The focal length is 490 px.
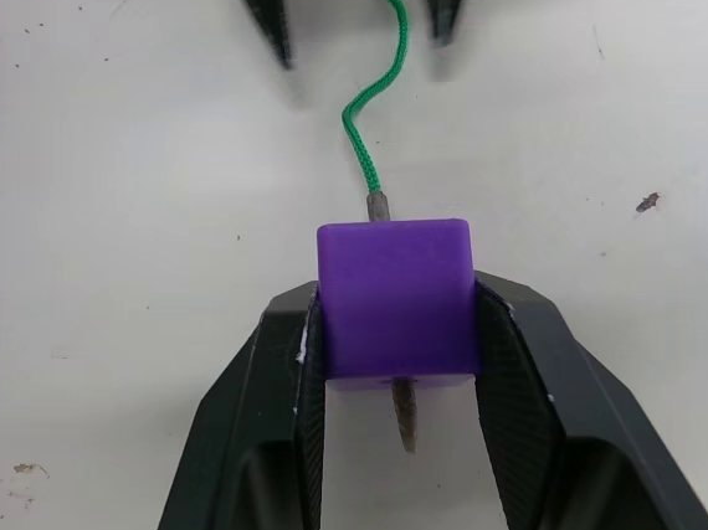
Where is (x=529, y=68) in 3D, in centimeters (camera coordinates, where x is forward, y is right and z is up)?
(12.9, 4.7, 5.2)

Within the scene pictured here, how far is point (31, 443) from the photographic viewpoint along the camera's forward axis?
0.10 metres

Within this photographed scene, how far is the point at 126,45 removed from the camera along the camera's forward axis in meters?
0.13

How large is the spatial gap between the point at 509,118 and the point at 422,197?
32 mm

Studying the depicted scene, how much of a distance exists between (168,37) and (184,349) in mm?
86

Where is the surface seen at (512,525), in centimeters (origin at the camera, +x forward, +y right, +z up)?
(7.3, 2.4, -3.9)

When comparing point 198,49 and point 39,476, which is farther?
point 198,49

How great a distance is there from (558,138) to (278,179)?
7.1 centimetres

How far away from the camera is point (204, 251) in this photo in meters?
0.12

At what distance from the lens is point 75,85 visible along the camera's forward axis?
12.9 centimetres

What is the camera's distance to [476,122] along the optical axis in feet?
0.41

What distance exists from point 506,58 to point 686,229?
6.2cm

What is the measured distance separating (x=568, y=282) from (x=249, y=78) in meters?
0.10

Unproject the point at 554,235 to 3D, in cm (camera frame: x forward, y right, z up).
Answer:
(11.6, 4.8, 0.7)

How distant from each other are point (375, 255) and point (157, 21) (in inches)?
3.97

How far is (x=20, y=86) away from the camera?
0.425ft

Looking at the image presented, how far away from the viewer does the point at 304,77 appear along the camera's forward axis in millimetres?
127

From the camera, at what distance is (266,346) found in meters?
0.07

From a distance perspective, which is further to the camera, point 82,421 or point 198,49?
point 198,49

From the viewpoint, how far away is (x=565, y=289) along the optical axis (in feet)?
0.37
